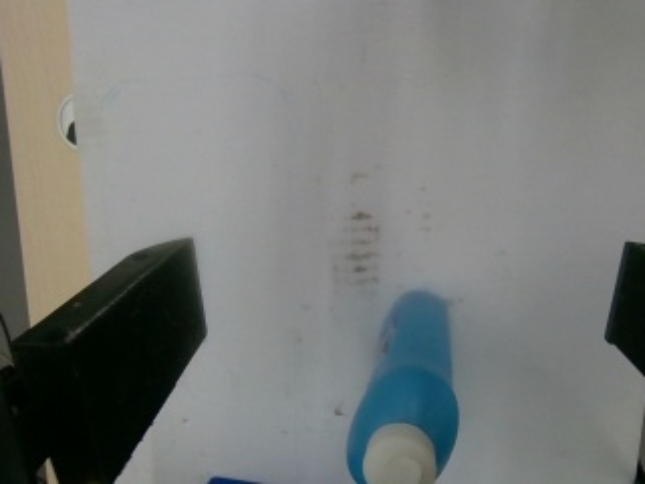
checking depth order, the spot at pixel (x=476, y=23) or the bottle nearer the camera?
the bottle

Less than 0.2 meters from the camera: is that where the spot at pixel (x=59, y=156) is?
no

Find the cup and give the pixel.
can't see any cup

